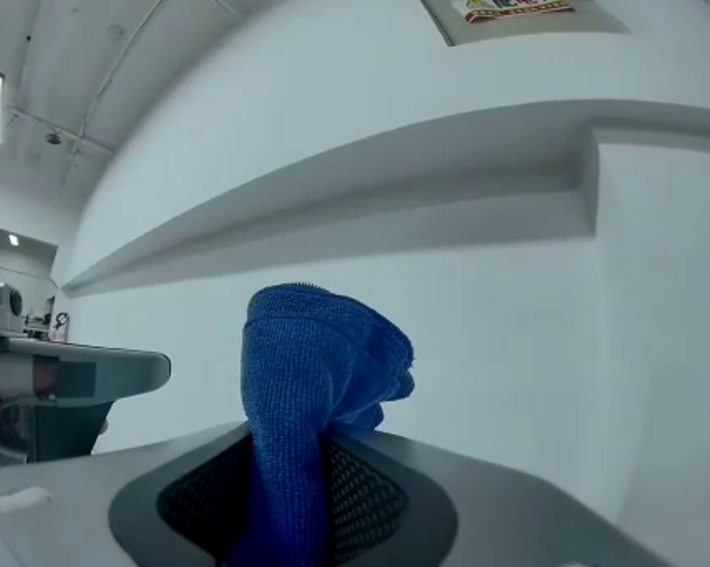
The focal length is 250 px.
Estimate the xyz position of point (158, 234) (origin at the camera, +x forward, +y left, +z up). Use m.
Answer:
(0.804, 0.773, 0.216)

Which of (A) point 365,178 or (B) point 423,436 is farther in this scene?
(A) point 365,178

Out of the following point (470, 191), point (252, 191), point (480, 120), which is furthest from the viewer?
point (252, 191)

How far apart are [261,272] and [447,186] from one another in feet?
1.692

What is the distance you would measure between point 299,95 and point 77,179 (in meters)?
4.625

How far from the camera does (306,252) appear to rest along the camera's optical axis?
0.626m

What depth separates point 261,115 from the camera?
61.4 cm

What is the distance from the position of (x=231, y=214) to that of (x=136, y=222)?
63.3 cm

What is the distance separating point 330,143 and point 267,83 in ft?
1.483

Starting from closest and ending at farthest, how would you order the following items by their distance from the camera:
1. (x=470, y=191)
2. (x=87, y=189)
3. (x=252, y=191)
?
(x=470, y=191)
(x=252, y=191)
(x=87, y=189)

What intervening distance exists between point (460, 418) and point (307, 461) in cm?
42.0

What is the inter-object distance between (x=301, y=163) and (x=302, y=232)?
0.188 meters

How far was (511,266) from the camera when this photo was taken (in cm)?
44.1

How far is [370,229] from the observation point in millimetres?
569

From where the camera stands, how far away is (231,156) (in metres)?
0.625

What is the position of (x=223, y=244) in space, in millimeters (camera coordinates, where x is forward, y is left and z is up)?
(783, 449, 143)

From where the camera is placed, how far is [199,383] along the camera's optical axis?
2.271 ft

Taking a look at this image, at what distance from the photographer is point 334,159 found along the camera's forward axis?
504 mm

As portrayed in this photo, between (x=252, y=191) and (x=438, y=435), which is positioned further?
(x=252, y=191)

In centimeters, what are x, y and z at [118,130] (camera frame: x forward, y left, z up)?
(183.1, 255.1, 187.4)

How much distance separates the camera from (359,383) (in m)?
0.111

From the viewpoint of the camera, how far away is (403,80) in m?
0.441
